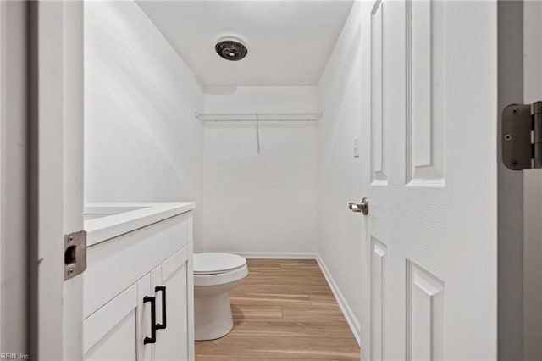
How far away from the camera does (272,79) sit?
3.18m

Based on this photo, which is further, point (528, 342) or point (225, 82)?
point (225, 82)

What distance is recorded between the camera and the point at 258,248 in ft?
11.2

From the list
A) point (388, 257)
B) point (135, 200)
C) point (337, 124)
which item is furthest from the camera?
point (337, 124)

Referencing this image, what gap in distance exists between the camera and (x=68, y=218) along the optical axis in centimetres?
38

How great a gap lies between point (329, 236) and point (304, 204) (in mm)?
748

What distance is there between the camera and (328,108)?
277 centimetres

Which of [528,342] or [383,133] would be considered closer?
[528,342]

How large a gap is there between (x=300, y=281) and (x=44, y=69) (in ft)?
8.60

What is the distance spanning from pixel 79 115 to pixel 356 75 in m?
1.74

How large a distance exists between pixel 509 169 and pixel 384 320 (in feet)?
2.03

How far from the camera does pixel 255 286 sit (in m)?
2.53

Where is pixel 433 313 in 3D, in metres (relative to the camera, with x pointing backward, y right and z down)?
(-0.58, 0.33, 0.27)

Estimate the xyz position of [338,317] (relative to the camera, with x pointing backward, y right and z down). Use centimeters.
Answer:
(-198, 46, 94)

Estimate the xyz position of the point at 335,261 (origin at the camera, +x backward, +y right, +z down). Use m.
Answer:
(-2.40, 0.54, 0.67)

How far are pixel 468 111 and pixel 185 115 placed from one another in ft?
8.54

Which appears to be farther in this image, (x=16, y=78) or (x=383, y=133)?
(x=383, y=133)

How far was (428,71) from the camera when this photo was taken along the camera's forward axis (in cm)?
60

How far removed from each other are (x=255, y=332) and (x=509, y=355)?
5.31 ft

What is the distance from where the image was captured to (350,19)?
198 cm

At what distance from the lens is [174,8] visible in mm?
1927

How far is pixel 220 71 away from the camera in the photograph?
2.98 metres

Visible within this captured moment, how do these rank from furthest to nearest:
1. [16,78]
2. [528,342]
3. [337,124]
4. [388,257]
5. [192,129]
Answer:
[192,129], [337,124], [388,257], [528,342], [16,78]
